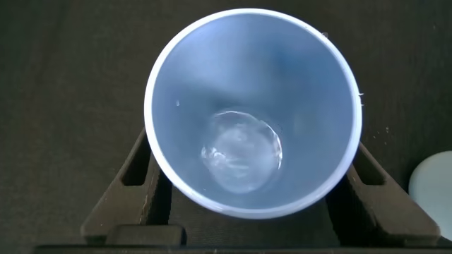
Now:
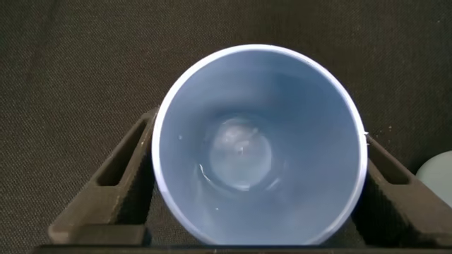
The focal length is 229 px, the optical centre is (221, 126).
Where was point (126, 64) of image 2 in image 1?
[131, 67]
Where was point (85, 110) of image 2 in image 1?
[92, 111]
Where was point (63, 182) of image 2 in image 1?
[71, 181]
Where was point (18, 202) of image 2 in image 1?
[27, 200]
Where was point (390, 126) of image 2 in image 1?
[387, 128]
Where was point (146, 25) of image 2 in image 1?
[151, 30]
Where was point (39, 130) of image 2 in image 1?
[47, 130]
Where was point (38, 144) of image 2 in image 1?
[46, 144]
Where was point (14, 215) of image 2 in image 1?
[23, 213]
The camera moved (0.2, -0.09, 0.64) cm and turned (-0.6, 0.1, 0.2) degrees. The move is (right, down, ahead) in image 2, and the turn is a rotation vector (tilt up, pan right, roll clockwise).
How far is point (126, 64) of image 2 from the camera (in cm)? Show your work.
Match in image 1: (131, 67)
Lens distortion: small
Without the rotation = (131, 67) rotated by (0.6, -0.1, -0.2) degrees = (130, 65)
Shift in x = 130 - 126 = 4 px, too small to triangulate
Depth by eye: about 20.1 cm
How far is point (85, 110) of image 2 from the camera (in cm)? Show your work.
Match in image 1: (92, 111)
Lens distortion: small
Without the rotation = (92, 111) rotated by (0.6, -0.1, -0.2) degrees = (91, 109)
Shift in x = 91 - 85 = 6 px, too small to triangulate
Depth by eye: about 19.3 cm
